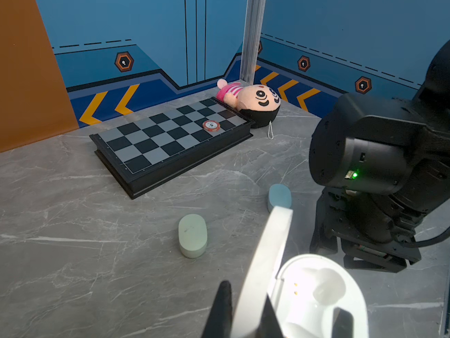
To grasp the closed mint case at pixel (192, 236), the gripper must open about 4.1 cm.
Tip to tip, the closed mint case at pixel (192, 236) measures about 6.0 cm.
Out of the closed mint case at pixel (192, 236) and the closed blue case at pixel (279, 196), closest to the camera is the closed mint case.
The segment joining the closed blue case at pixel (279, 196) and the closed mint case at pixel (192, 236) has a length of 16.2 cm.
